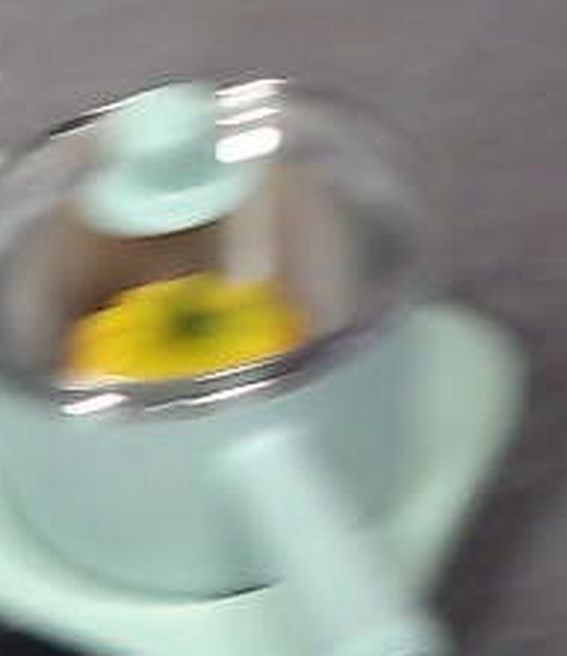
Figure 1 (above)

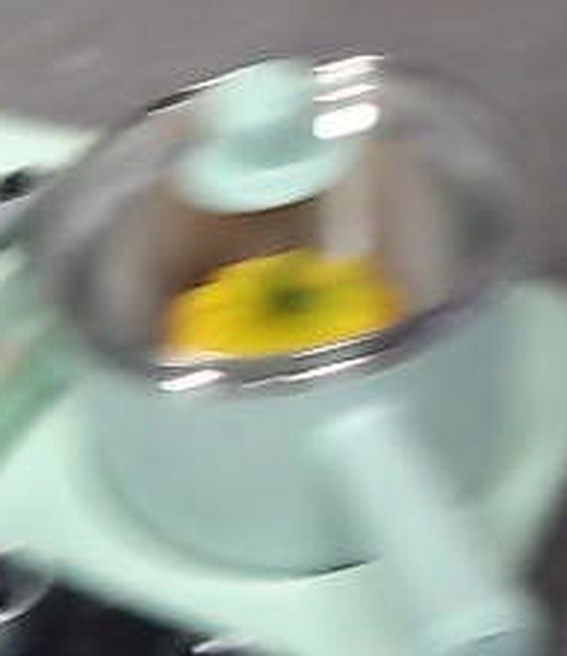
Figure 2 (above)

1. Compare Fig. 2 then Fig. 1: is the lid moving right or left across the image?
Left
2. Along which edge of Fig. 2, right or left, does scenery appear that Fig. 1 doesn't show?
Left
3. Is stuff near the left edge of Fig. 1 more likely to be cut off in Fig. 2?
No
